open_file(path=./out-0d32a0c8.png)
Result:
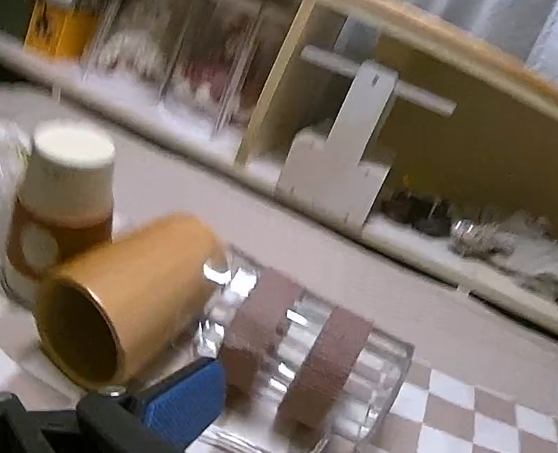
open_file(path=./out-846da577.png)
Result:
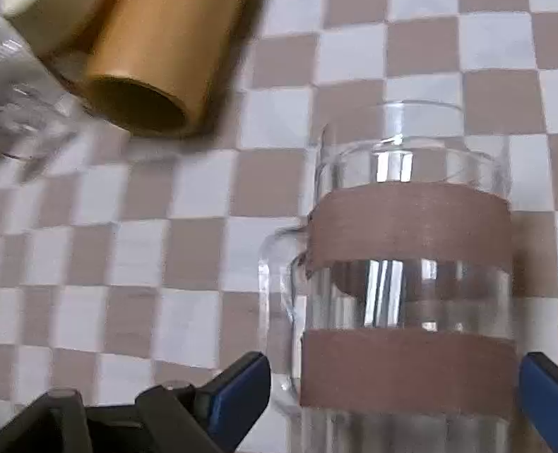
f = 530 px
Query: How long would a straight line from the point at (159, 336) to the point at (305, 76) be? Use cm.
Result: approx. 16.0 cm
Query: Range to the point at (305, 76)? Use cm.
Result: approx. 28.4 cm
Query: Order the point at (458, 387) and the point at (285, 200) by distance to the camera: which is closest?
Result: the point at (458, 387)
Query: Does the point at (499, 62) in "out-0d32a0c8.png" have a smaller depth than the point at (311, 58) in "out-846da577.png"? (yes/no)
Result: no
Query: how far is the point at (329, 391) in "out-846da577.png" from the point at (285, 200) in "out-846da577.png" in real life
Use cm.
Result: approx. 14.2 cm
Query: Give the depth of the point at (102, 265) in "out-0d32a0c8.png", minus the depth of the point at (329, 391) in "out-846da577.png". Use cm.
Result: 14.4 cm
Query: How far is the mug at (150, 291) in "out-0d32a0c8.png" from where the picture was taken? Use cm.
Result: approx. 28.2 cm
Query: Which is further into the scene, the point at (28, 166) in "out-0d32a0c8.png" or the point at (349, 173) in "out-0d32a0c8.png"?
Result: the point at (349, 173) in "out-0d32a0c8.png"
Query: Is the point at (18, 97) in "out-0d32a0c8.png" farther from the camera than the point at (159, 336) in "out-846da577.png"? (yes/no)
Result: yes
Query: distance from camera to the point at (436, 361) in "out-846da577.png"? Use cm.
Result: approx. 12.3 cm
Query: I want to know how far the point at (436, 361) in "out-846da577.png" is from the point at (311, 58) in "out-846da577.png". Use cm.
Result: approx. 20.9 cm
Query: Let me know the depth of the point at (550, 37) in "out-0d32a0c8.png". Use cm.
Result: approx. 79.7 cm
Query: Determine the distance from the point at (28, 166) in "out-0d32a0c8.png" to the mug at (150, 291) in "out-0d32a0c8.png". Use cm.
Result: approx. 11.0 cm
